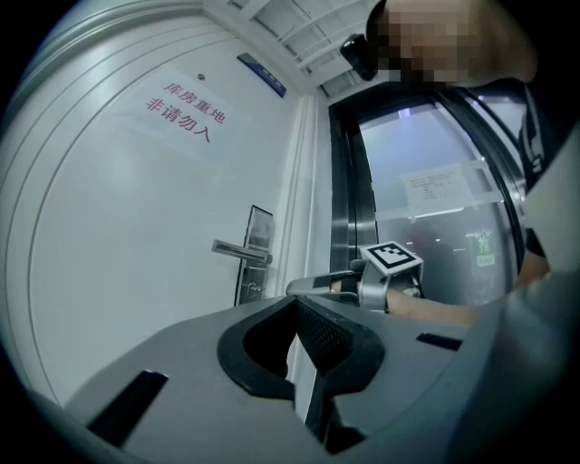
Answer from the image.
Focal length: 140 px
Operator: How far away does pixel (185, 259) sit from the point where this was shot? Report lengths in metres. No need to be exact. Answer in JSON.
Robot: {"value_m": 0.21}
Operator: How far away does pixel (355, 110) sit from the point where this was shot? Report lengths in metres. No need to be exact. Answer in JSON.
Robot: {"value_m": 0.96}
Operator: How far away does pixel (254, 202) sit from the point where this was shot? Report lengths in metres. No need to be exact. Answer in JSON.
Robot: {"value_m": 0.35}
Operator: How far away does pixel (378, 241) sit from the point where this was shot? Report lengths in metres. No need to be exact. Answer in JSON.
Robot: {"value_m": 0.57}
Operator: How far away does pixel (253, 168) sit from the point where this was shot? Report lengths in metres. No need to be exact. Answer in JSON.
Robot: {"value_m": 0.35}
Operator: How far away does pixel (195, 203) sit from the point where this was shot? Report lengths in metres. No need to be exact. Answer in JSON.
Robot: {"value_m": 0.24}
